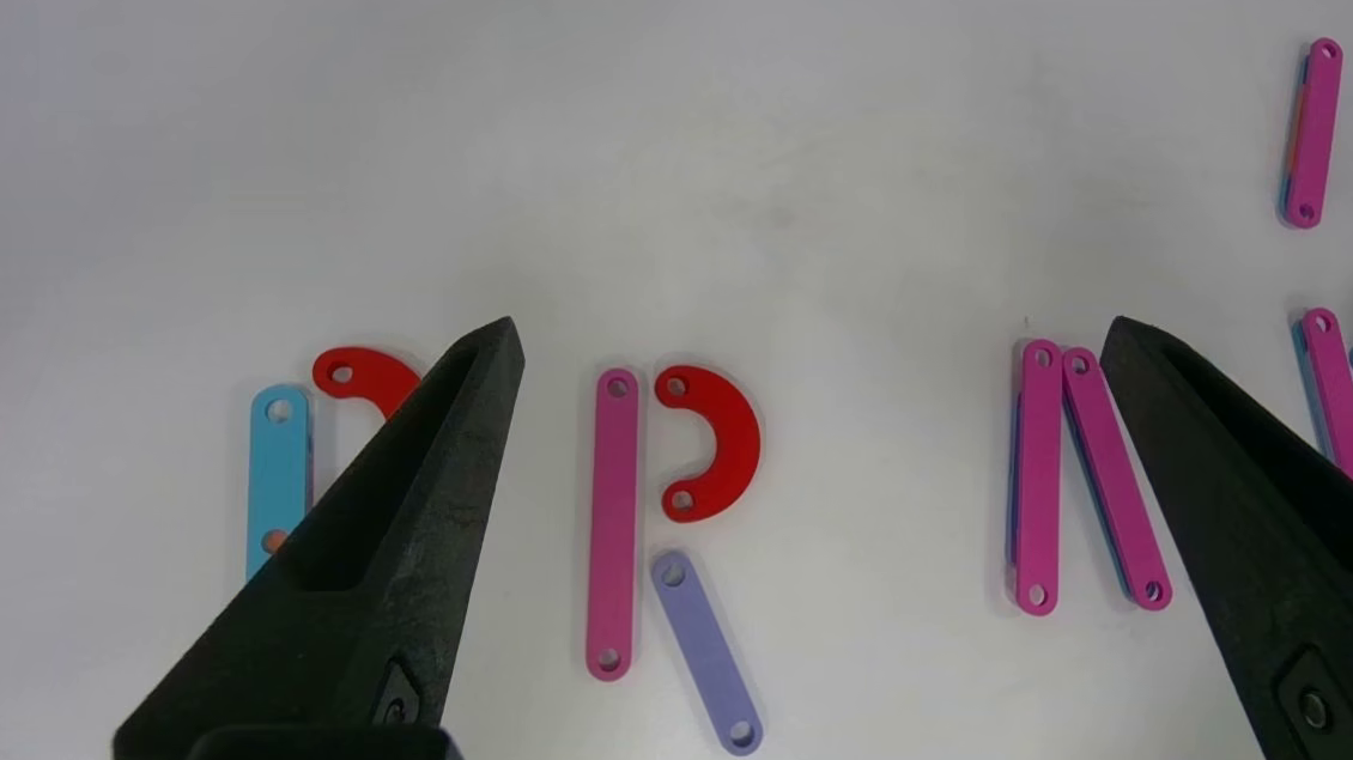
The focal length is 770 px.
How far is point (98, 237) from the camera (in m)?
0.314
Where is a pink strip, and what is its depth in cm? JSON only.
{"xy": [1141, 564], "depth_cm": 36.3}
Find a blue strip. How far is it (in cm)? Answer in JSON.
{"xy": [279, 408], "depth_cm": 30.6}
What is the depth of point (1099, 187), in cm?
42.1
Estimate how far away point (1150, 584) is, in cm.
36.5
